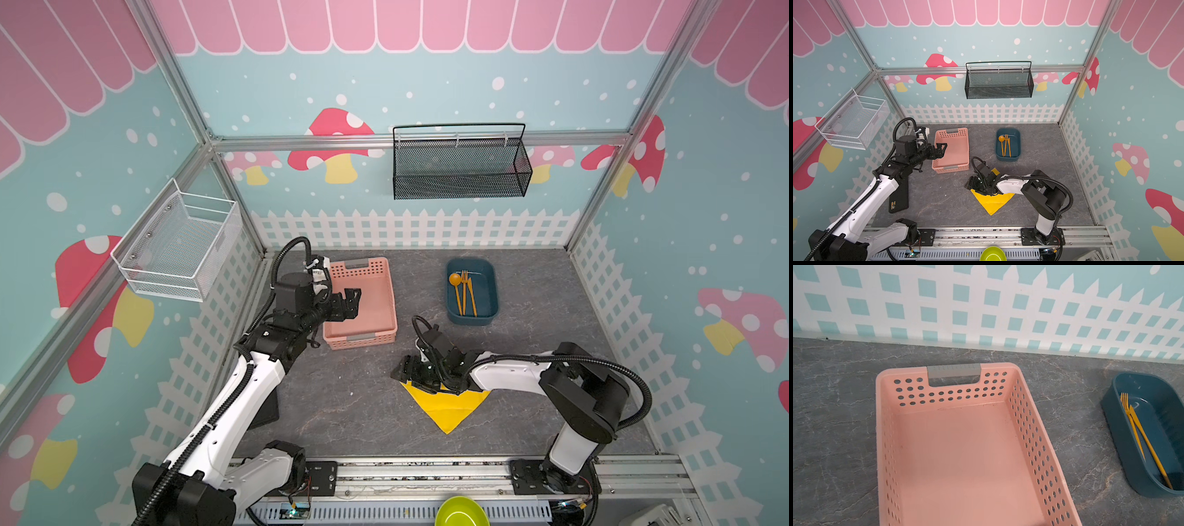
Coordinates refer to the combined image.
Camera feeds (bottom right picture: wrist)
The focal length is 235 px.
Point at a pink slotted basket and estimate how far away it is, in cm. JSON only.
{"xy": [885, 435], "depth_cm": 29.2}
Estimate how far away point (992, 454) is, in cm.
38.9
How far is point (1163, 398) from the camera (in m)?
0.529
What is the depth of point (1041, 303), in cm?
50.3
